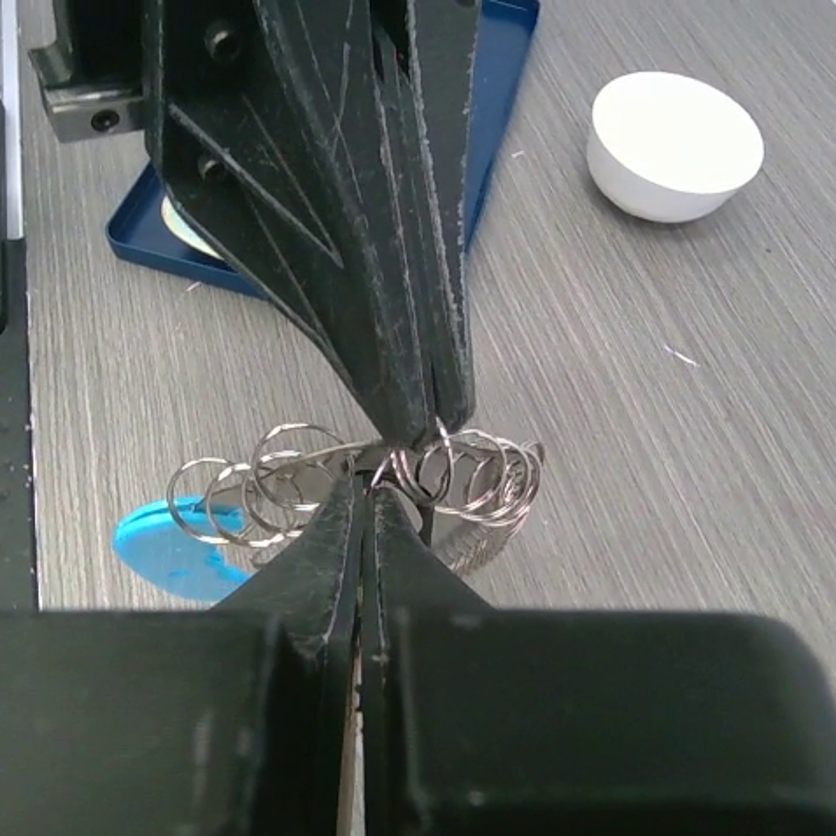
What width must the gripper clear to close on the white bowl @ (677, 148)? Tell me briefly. To grasp the white bowl @ (677, 148), the gripper must open about 10.9 cm.
